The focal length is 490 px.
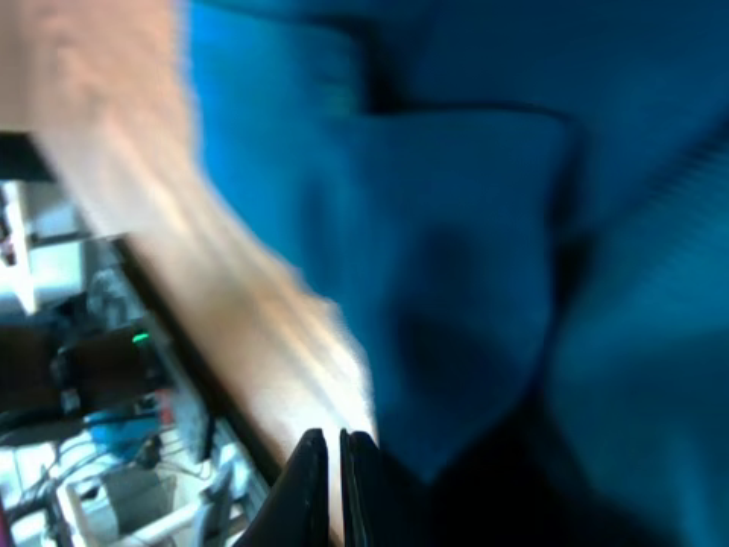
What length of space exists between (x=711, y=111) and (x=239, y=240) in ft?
0.849

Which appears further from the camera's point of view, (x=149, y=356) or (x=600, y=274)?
(x=149, y=356)

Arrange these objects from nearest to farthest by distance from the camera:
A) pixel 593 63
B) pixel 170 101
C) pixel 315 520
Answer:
pixel 315 520, pixel 593 63, pixel 170 101

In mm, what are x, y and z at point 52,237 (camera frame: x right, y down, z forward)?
(-1402, -160, 2142)

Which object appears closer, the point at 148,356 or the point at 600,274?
the point at 600,274

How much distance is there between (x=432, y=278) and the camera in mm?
133

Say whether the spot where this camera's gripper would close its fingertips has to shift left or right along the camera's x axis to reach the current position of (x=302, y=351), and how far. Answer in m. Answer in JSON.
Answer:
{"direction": "left", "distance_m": 0.032}

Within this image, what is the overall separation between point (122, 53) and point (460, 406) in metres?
0.413

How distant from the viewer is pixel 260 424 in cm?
35.1

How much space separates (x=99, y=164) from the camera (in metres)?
0.503

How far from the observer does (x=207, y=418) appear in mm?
353

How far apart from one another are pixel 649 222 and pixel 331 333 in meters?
0.169

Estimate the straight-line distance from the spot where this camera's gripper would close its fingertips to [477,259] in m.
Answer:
0.064

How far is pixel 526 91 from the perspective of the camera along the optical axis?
0.125 m

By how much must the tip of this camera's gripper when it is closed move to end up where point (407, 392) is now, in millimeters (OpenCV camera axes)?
(15, -4, 34)

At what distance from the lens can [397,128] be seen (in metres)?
0.130

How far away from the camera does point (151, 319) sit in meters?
0.415

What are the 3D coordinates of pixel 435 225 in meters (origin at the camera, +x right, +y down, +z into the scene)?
(0.019, -0.013, 0.131)

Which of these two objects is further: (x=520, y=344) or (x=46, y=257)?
(x=46, y=257)

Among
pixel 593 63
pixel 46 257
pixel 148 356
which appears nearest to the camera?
pixel 593 63

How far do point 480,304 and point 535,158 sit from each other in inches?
1.59

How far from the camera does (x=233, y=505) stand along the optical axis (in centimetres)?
34.8

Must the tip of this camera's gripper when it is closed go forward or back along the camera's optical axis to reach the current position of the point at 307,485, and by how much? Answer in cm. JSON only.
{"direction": "back", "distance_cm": 2.6}

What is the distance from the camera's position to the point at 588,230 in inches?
5.30

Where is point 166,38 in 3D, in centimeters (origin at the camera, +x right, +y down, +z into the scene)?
(-13.8, -16.3, 33.4)

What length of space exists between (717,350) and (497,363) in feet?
0.170

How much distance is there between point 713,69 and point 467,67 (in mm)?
53
